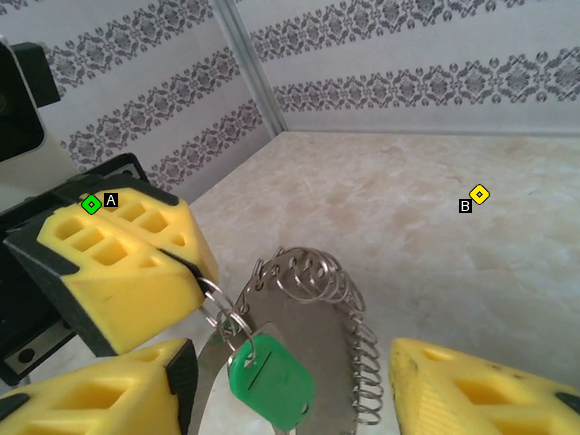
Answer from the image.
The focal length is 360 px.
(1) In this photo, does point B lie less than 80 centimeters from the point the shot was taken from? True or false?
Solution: True.
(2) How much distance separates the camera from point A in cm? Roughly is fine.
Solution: I'd say 14 centimeters.
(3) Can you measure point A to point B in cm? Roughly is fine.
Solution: It's about 46 centimeters.
